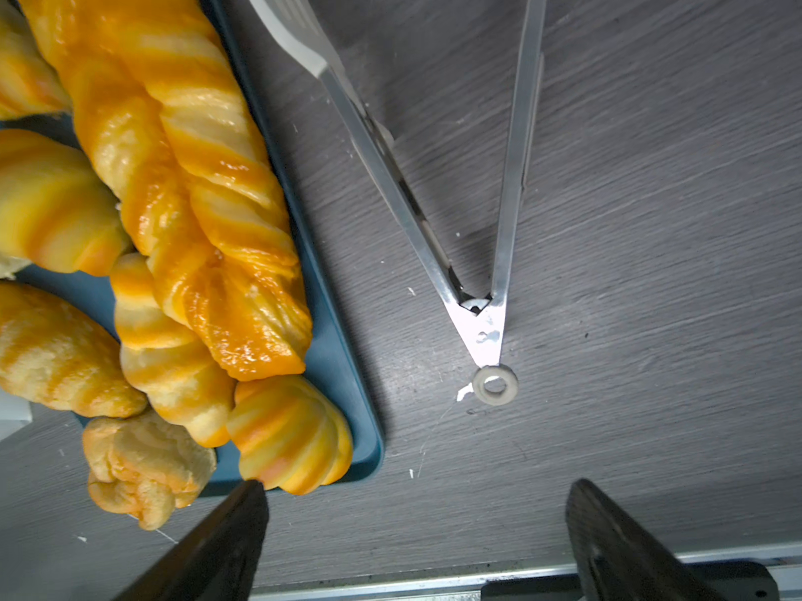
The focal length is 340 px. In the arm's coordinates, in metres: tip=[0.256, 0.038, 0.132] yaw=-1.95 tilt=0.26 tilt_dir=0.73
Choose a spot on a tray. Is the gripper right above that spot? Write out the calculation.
Tray: at (331, 364)
Where the gripper would land: (462, 320)
Error right in the picture ≈ -0.086 m
Error up in the picture ≈ -0.035 m
Picture right, in the arm's axes = (cos(yaw), sin(yaw)) = (cos(-1.95), sin(-1.95)) = (-0.370, -0.929)
Picture up, in the arm's axes = (-sin(yaw), cos(yaw)) = (0.929, -0.370)
Move = error right × picture right + error up × picture up = -0.086 × (-0.370, -0.929) + (-0.035) × (0.929, -0.370) = (-0.001, 0.093) m
Target = tip + move = (0.256, 0.038) + (-0.001, 0.093) = (0.255, 0.131) m
Length of the move = √((-0.001)² + 0.093²) = 0.093 m
Lined up (within 0.02 m)? 0.093 ≥ 0.02, so no
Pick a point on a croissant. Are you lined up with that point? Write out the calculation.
Croissant: at (50, 351)
Where the gripper would land: (462, 320)
Error right in the picture ≈ -0.270 m
Error up in the picture ≈ -0.026 m
Picture right, in the arm's axes = (cos(yaw), sin(yaw)) = (cos(-1.95), sin(-1.95)) = (-0.370, -0.929)
Picture up, in the arm's axes = (-sin(yaw), cos(yaw)) = (0.929, -0.370)
Move = error right × picture right + error up × picture up = -0.270 × (-0.370, -0.929) + (-0.026) × (0.929, -0.370) = (0.076, 0.260) m
Target = tip + move = (0.256, 0.038) + (0.076, 0.260) = (0.332, 0.298) m
Length of the move = √(0.076² + 0.260²) = 0.271 m
Lined up (within 0.02 m)? 0.271 ≥ 0.02, so no
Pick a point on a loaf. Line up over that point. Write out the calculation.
Loaf: at (167, 364)
Where the gripper would land: (462, 320)
Error right in the picture ≈ -0.175 m
Error up in the picture ≈ -0.025 m
Picture right, in the arm's axes = (cos(yaw), sin(yaw)) = (cos(-1.95), sin(-1.95)) = (-0.370, -0.929)
Picture up, in the arm's axes = (-sin(yaw), cos(yaw)) = (0.929, -0.370)
Move = error right × picture right + error up × picture up = -0.175 × (-0.370, -0.929) + (-0.025) × (0.929, -0.370) = (0.042, 0.172) m
Target = tip + move = (0.256, 0.038) + (0.042, 0.172) = (0.298, 0.210) m
Length of the move = √(0.042² + 0.172²) = 0.177 m
Lined up before moving (within 0.02 m)? 0.177 ≥ 0.02, so no
